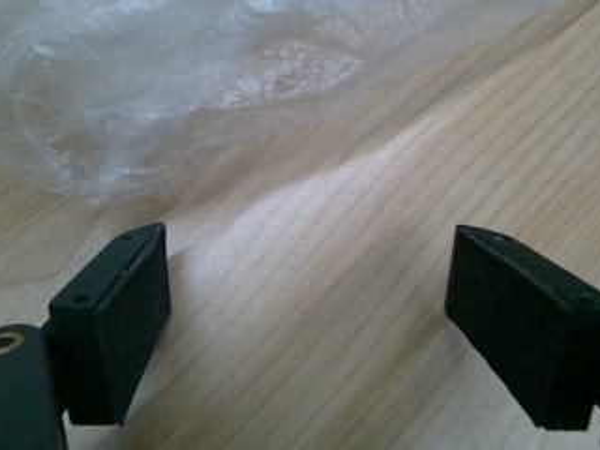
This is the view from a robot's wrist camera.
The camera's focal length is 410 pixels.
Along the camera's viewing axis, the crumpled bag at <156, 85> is 3.5 in out.
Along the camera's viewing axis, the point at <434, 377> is 4.2 in out.
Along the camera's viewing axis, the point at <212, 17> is 3.5 in out.
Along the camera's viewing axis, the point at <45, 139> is 3.4 in out.
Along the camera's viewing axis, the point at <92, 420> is 2.6 in out.
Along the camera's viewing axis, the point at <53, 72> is 3.1 in out.
